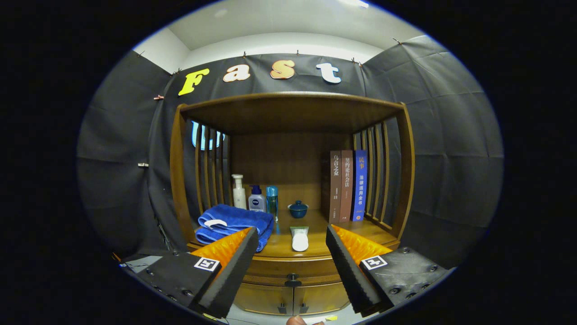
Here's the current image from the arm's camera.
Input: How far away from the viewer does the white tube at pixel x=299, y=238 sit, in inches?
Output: 12.8 in.
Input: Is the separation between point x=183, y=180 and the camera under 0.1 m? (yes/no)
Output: No.
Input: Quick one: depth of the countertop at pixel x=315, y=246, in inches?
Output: 12.2 in.
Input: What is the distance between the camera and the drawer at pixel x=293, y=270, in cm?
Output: 24.9 cm.
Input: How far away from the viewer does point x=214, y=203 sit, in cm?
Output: 44.1 cm.
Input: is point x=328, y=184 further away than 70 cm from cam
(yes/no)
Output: No.
